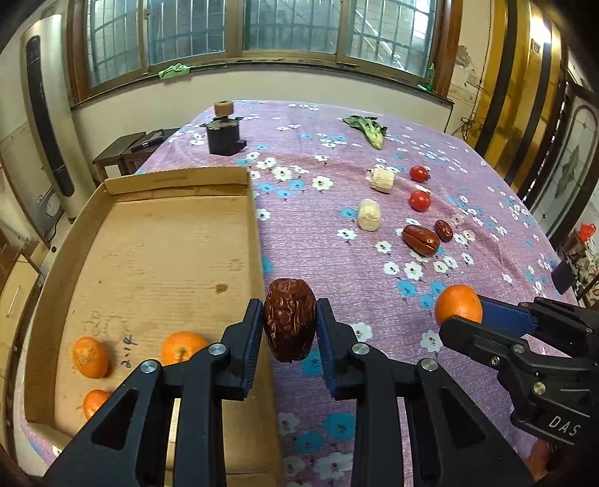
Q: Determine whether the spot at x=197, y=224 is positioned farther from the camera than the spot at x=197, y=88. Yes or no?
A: no
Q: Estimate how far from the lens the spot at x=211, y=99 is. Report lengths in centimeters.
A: 113cm
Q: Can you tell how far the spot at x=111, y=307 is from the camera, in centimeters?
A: 16cm
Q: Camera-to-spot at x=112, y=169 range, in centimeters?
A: 118cm
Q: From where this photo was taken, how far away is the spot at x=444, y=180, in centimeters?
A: 37cm
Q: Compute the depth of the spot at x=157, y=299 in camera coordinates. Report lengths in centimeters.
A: 17cm
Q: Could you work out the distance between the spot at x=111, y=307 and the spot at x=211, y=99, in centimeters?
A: 138cm
